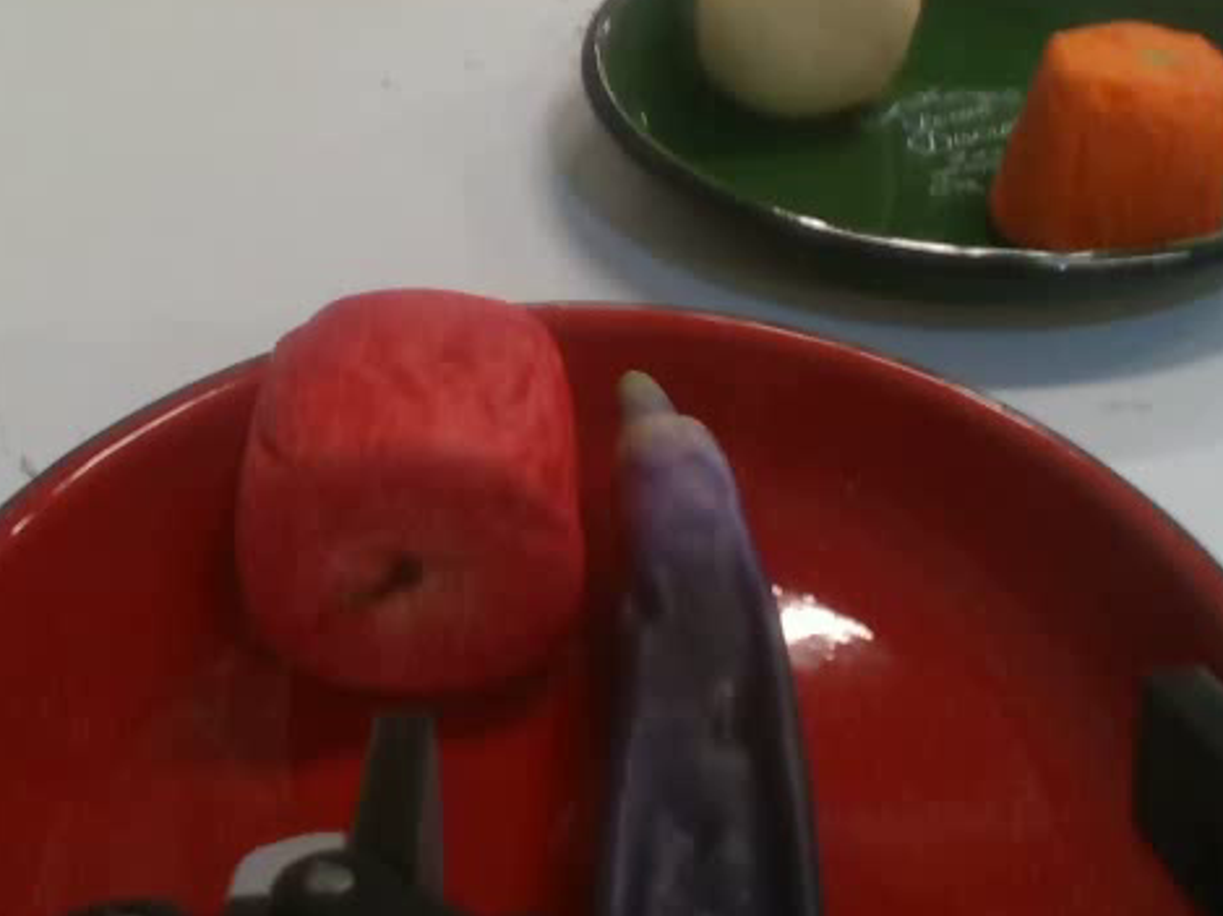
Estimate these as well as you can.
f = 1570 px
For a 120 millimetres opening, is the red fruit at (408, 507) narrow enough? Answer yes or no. yes
